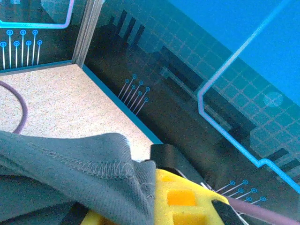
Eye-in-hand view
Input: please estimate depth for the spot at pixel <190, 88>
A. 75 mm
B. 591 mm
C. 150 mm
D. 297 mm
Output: B.
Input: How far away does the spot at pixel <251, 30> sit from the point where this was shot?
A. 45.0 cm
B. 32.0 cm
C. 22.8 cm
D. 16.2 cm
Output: A.
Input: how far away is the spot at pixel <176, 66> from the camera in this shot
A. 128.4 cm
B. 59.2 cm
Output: B.
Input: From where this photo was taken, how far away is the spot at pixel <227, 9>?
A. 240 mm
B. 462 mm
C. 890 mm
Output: B.
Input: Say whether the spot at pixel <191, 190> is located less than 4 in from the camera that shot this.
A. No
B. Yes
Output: B.
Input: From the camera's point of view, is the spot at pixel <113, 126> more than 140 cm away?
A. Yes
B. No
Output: B.
